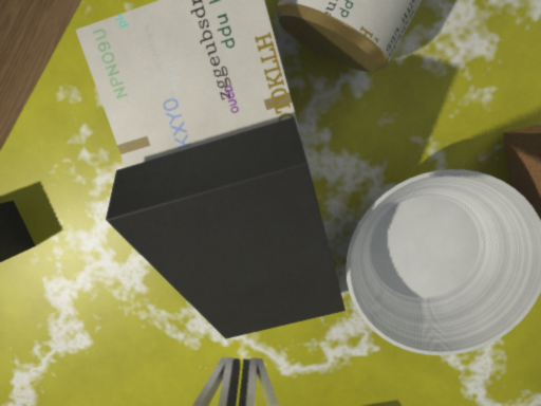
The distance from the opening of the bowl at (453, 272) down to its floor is 38 mm.
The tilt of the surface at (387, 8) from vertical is 58°.
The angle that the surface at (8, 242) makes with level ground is 90°.
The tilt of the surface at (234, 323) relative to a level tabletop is 38°.
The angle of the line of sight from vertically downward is 12°.
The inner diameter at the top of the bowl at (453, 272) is 121 mm.
